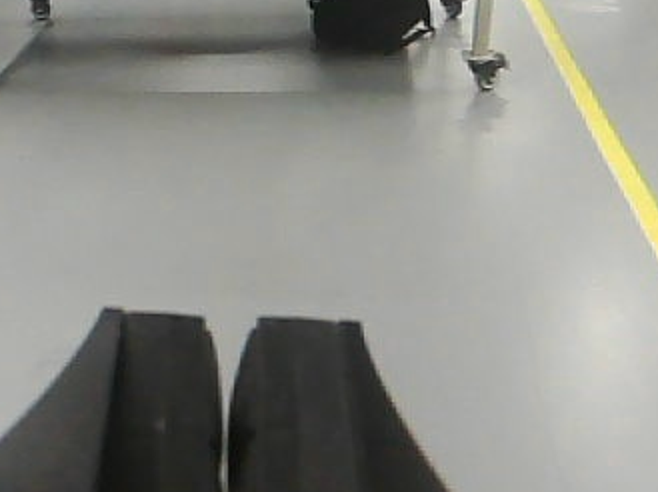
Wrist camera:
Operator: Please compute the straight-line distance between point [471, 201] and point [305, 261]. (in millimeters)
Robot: 430
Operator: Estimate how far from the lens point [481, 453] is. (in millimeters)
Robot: 1556
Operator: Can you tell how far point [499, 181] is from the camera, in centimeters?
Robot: 221.0
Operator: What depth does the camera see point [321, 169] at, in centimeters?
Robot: 228.5
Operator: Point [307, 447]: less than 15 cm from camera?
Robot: Yep
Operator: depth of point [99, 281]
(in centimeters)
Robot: 185.2
